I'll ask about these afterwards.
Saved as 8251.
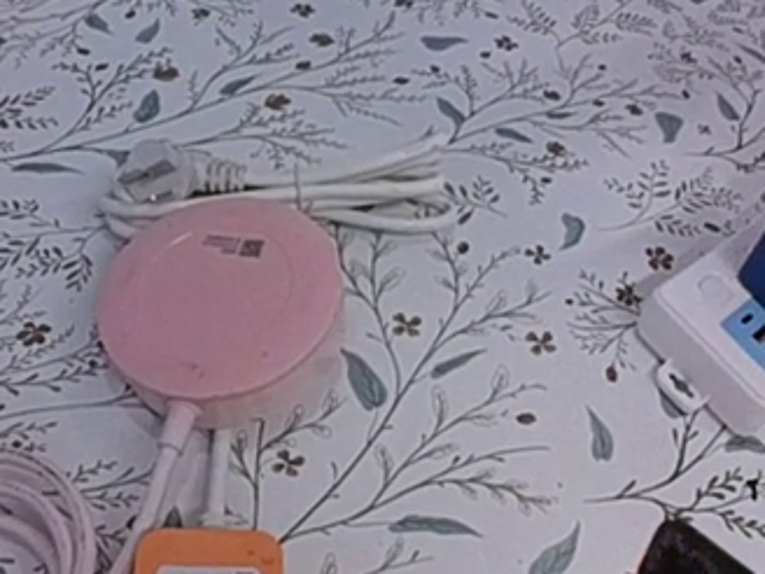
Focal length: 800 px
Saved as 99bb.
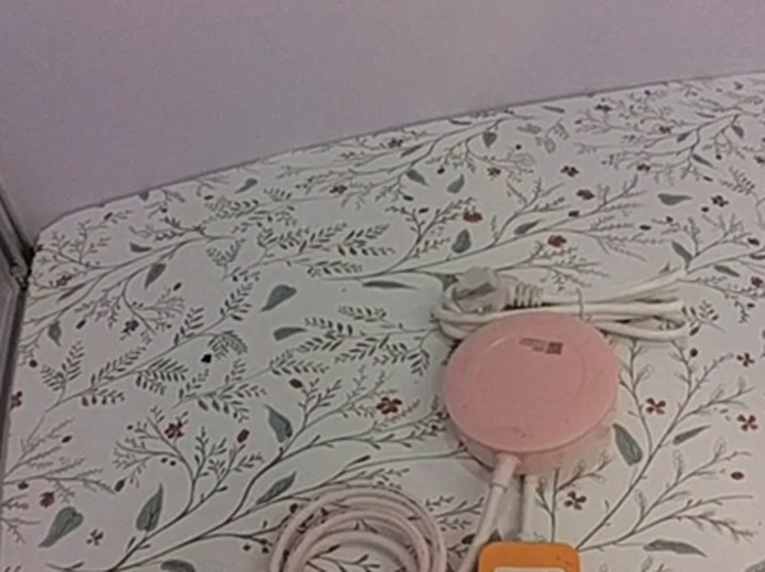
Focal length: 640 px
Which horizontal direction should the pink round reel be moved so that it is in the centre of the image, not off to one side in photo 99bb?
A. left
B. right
A.
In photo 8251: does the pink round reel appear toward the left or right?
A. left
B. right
A.
